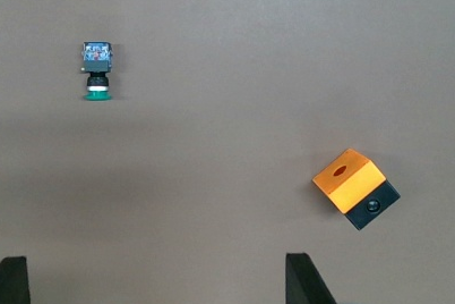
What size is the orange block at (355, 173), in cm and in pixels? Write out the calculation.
Actual size ≈ 7.1 cm
Edge pixels: (328, 197), (370, 161)
Size in the image = sqrt((370 - 328)^2 + (197 - 161)^2) = 55 px
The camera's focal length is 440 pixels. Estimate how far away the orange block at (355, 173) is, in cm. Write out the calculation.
Depth = focal length * actual size / size in the image = 440 * 7.1 / 55 = 56.8 cm
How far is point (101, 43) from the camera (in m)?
0.594
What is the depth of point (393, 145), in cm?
63.4
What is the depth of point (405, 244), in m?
0.654
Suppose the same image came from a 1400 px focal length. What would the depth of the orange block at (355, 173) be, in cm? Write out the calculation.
Depth = focal length * actual size / size in the image = 1400 * 7.1 / 55 = 180.7 cm
